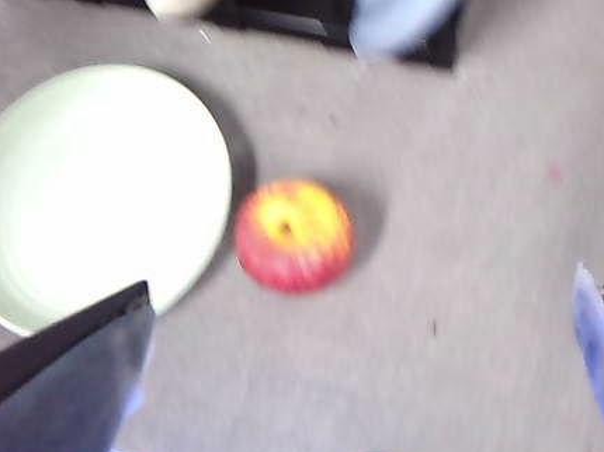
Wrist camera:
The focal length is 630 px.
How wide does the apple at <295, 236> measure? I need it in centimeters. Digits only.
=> 7.3
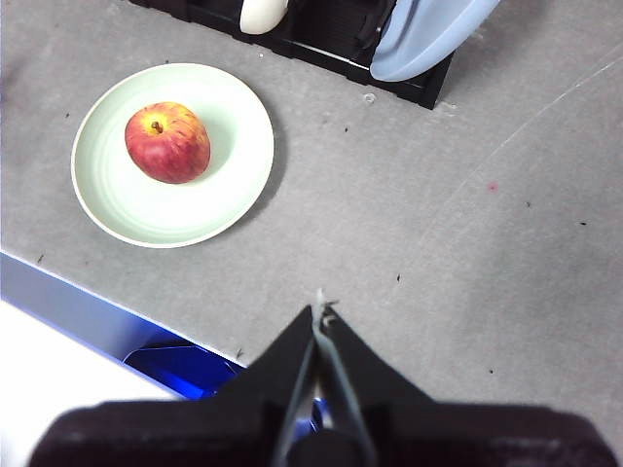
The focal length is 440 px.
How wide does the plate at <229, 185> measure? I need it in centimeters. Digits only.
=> 19.6
